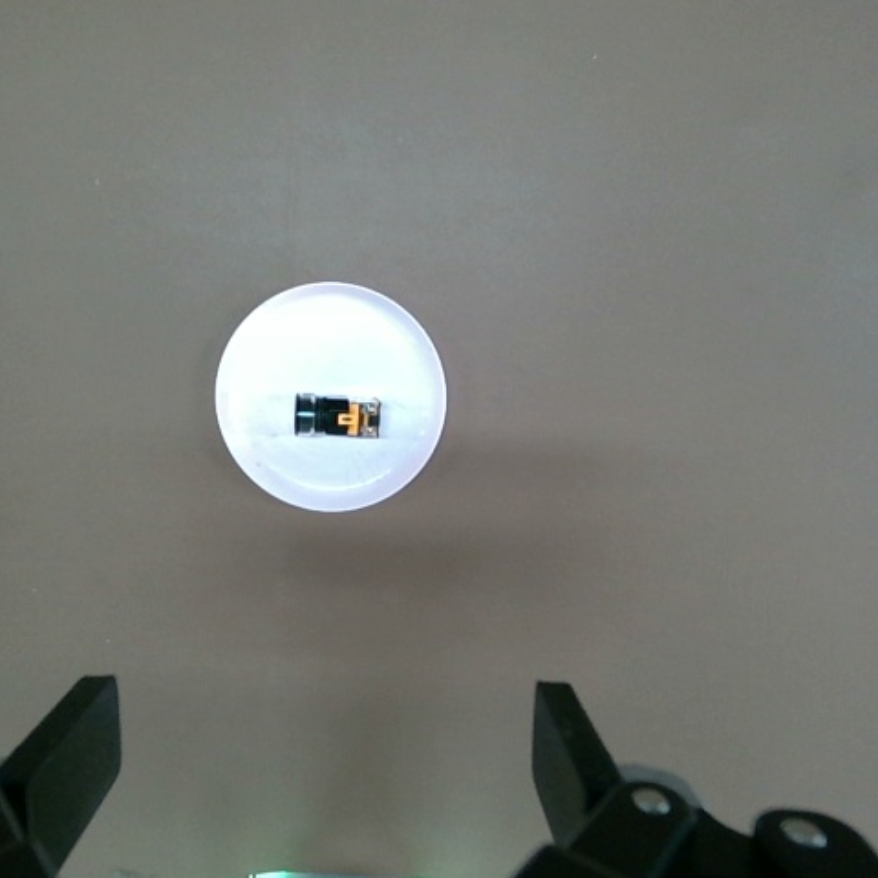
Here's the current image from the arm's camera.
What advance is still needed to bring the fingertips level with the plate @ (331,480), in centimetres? 43.3cm.
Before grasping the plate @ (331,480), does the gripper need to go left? Yes.
